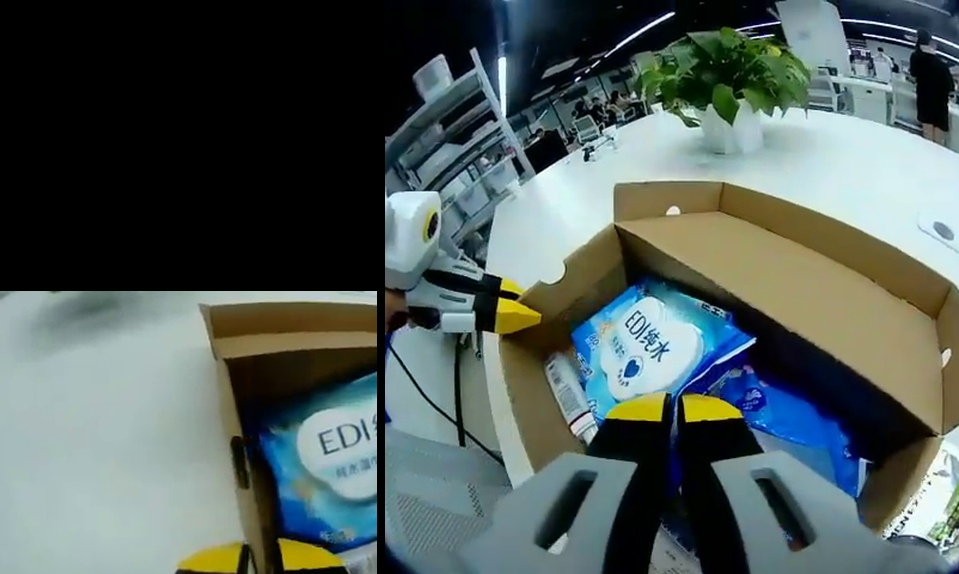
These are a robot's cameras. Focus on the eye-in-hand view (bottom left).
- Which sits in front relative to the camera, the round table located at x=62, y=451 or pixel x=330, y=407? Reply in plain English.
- That would be pixel x=330, y=407.
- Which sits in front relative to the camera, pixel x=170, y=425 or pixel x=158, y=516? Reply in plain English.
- That would be pixel x=158, y=516.
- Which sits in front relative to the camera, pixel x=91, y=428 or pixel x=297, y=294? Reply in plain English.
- That would be pixel x=91, y=428.
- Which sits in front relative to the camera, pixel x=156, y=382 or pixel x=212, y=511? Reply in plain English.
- That would be pixel x=212, y=511.
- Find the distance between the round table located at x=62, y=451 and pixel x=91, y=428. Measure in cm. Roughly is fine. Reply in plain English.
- They're about 4 cm apart.
